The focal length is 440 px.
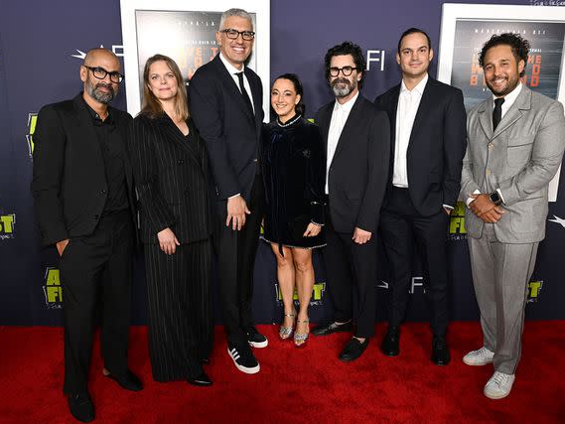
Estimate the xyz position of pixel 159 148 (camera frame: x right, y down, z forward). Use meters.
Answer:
(-0.64, -0.33, 2.29)

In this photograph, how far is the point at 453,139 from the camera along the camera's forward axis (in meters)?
2.63

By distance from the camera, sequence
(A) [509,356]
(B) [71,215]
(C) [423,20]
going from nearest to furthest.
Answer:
(B) [71,215]
(A) [509,356]
(C) [423,20]

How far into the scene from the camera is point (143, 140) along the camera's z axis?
227 cm

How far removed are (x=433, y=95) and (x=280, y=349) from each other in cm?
190

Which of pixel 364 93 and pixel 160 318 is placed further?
pixel 364 93

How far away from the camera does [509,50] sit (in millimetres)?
2392

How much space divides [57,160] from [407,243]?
6.97 feet

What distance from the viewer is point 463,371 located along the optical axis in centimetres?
279

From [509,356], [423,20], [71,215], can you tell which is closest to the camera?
[71,215]

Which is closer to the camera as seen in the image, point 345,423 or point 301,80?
point 345,423

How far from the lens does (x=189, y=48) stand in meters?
3.00

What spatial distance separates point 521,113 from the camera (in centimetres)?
242

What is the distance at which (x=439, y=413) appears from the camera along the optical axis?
240cm

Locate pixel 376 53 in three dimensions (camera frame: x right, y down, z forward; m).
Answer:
(0.66, -1.12, 3.13)

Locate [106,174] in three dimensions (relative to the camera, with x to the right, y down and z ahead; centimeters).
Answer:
(-90, -19, 224)

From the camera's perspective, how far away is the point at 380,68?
3152 mm

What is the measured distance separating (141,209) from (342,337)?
1.70 metres

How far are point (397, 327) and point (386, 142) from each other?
1.27 m

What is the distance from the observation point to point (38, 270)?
10.8 feet

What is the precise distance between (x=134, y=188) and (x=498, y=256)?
2.08m

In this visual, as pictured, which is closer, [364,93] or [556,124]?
[556,124]

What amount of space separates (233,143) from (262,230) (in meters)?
0.92
